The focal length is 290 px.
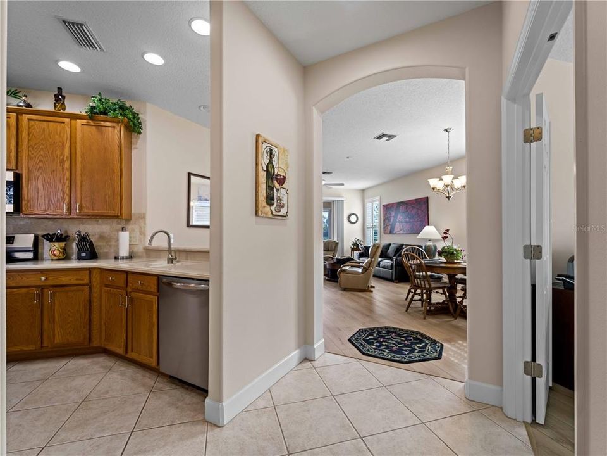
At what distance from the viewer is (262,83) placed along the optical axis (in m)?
2.20

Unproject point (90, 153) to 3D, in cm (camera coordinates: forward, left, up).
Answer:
(317, 235, 82)

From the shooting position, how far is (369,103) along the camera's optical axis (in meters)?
3.70

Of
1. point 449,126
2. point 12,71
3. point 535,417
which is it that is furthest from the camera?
point 449,126

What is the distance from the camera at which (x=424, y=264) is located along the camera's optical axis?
4180mm

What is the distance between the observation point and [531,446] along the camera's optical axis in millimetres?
1562

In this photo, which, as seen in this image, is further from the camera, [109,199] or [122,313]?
[109,199]

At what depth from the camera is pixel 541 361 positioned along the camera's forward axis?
5.74ft

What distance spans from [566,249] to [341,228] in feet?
24.8

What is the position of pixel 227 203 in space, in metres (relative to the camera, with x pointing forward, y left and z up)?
(1.83, 0.48, 0.15)

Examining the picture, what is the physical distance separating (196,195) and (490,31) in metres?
3.67

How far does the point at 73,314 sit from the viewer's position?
2703mm

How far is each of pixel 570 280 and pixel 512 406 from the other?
1198 mm

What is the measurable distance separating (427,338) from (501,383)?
4.19 feet

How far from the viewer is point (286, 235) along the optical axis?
8.15ft

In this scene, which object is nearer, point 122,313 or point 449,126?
point 122,313

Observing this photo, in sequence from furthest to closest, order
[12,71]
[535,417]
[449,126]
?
[449,126] → [12,71] → [535,417]

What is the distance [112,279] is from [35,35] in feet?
6.90

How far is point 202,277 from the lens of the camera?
1.99 m

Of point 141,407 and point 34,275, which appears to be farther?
point 34,275

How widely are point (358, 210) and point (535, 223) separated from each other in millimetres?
8563

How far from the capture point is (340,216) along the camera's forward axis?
10.2 meters

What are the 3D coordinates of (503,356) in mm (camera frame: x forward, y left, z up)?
(1868, -1297, -830)
